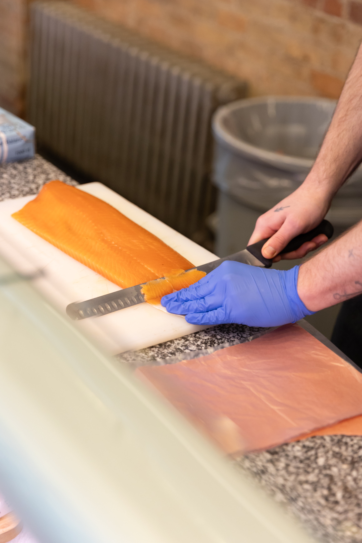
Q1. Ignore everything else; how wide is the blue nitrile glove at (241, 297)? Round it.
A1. The breadth of the blue nitrile glove at (241, 297) is about 9 cm.

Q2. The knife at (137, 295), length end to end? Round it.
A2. The real-world length of the knife at (137, 295) comes to approximately 41 cm.

